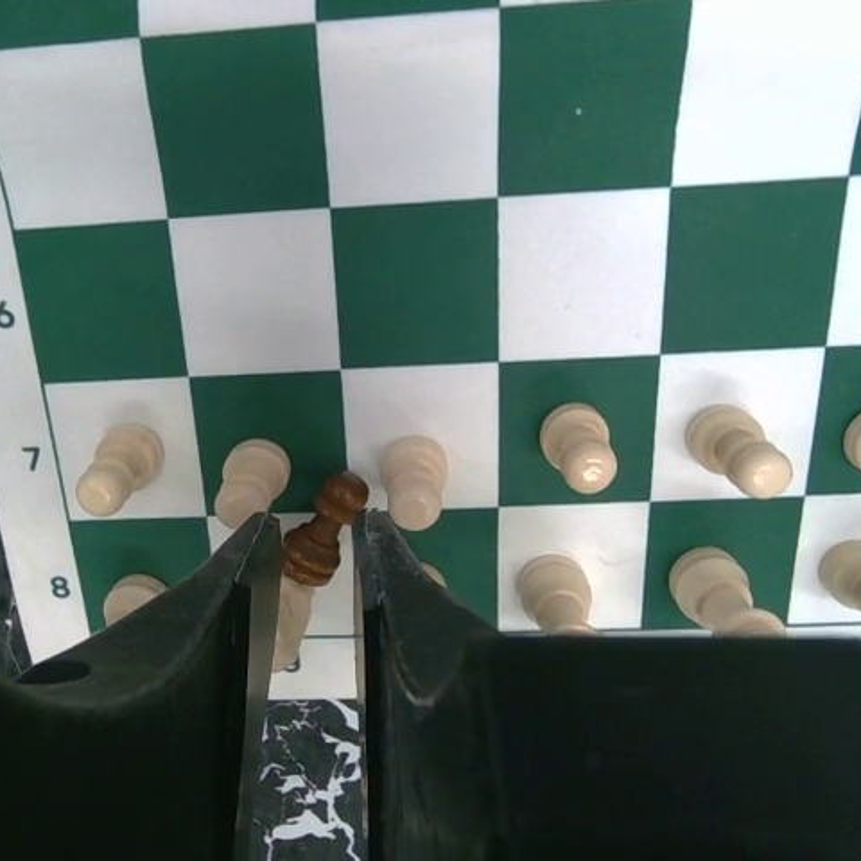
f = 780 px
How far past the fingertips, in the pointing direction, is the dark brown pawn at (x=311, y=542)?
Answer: 2.1 cm forward.
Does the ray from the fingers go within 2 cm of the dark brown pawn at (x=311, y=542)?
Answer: no
